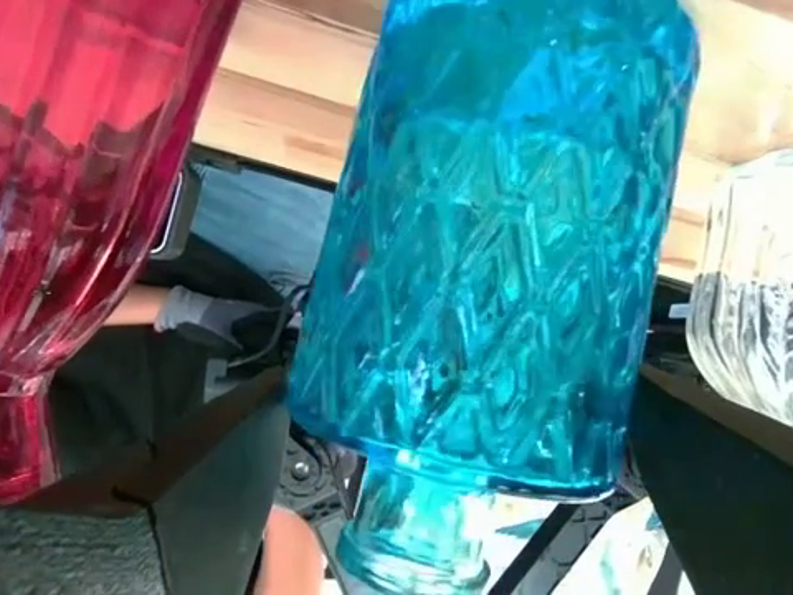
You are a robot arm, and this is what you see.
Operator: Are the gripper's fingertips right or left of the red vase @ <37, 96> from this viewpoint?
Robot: Right
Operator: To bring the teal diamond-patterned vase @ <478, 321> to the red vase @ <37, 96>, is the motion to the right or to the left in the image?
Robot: Left
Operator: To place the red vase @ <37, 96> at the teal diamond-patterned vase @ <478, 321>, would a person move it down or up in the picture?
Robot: Down
